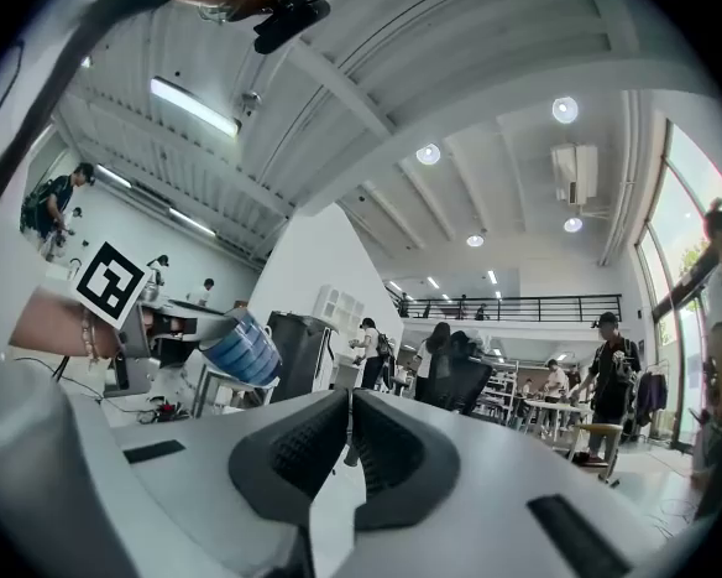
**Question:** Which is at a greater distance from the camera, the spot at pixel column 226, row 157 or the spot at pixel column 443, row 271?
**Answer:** The spot at pixel column 443, row 271

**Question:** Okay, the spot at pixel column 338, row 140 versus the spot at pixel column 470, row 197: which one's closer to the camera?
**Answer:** The spot at pixel column 338, row 140

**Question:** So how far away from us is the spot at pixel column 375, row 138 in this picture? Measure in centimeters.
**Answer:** 137 centimetres

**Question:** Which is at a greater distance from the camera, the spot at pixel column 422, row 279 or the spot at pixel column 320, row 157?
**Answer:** The spot at pixel column 422, row 279

